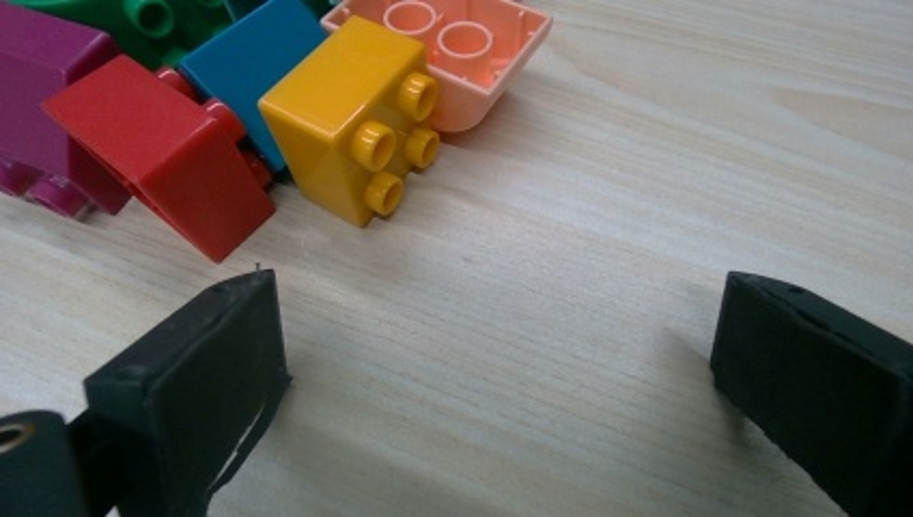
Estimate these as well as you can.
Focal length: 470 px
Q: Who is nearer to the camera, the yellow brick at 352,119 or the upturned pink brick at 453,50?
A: The yellow brick.
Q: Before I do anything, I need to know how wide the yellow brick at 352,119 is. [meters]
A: 0.040 meters.
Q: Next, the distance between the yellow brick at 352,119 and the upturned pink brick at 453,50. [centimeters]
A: 4.2 centimeters.
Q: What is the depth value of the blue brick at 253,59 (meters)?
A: 0.102 meters.
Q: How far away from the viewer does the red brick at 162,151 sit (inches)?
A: 3.3 inches.
